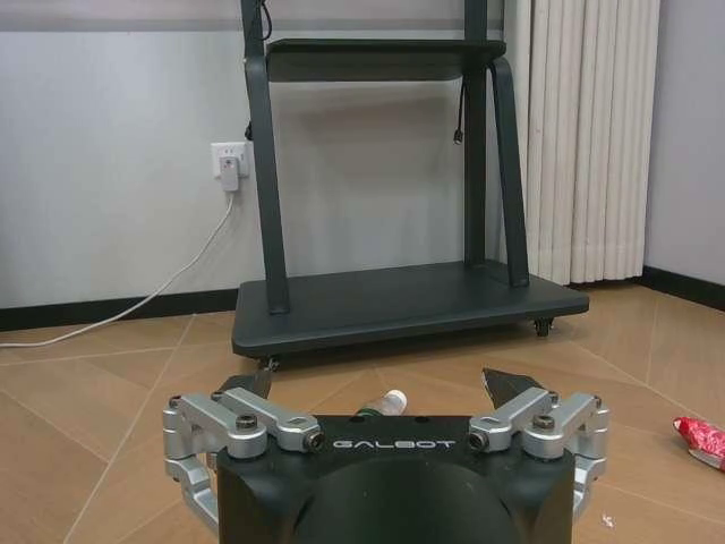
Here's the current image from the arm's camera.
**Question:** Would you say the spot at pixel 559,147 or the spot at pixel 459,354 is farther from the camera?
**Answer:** spot at pixel 559,147

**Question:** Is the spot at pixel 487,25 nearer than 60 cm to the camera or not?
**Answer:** nope

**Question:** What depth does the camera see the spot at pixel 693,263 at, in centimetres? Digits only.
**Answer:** 109.0

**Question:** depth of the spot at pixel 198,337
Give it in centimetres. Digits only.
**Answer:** 101.1

